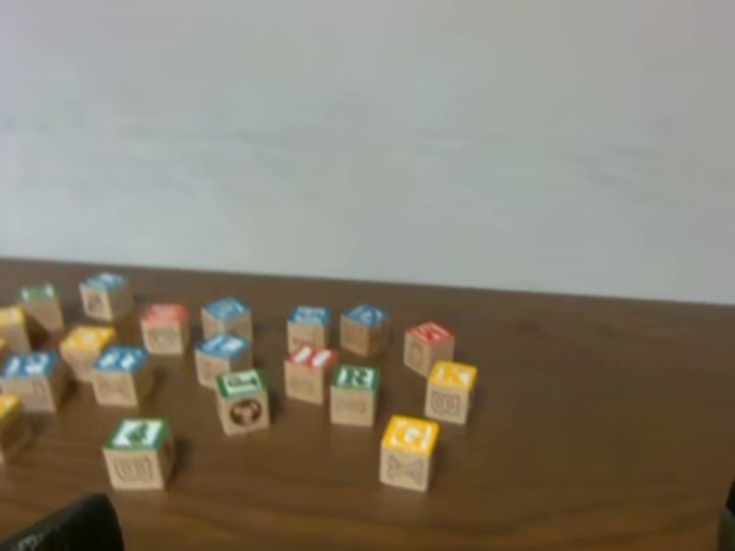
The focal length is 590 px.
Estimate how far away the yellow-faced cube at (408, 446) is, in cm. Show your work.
Real span ≈ 4.1 cm
Opposite edges: (402, 486), (413, 417)
Span in the image = √((413 - 402)² + (486 - 417)²) = 70 px
Distance from the camera = focal length × real span / span in the image = 590 × 4.1 / 70 = 34.6 cm
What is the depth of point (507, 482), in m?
0.37
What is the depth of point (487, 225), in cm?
60.0
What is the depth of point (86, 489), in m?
0.34
